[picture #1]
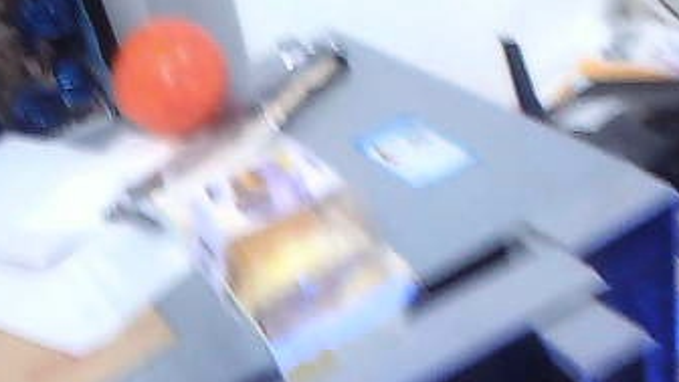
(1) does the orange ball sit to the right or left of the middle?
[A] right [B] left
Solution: [B]
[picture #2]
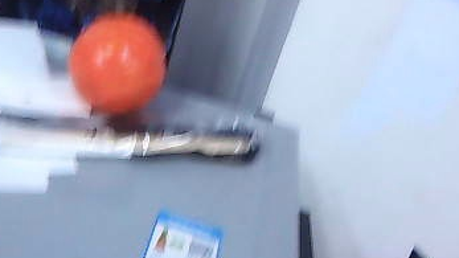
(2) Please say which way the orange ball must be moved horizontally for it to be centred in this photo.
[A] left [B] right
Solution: [B]
